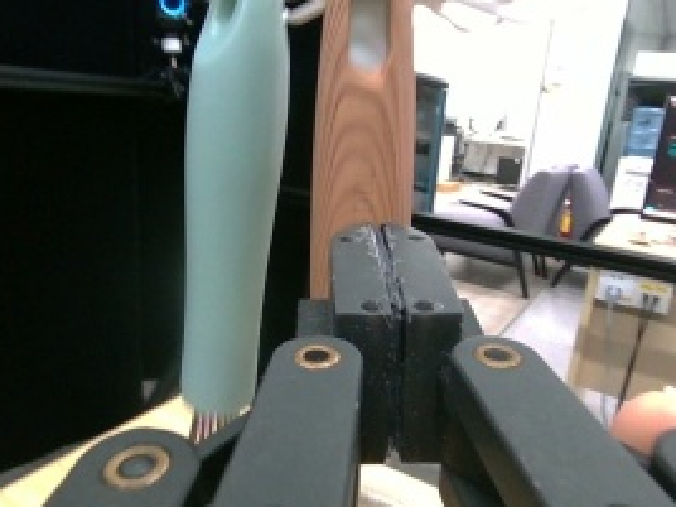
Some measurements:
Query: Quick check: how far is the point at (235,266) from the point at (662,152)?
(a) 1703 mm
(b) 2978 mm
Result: (a) 1703 mm
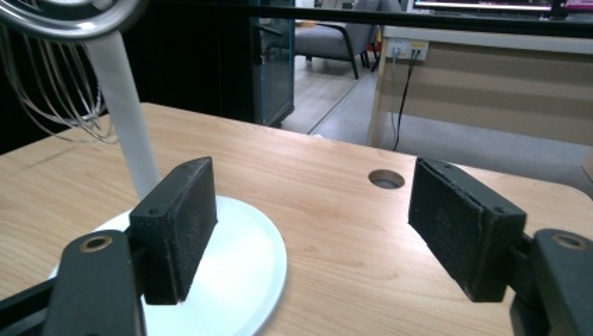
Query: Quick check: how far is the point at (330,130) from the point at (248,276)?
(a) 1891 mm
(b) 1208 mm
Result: (a) 1891 mm
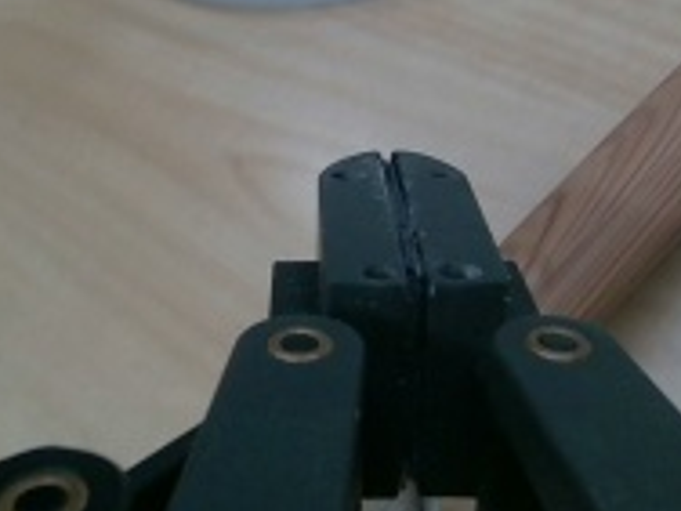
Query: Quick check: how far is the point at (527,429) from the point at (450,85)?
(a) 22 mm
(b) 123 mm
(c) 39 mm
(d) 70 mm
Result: (b) 123 mm
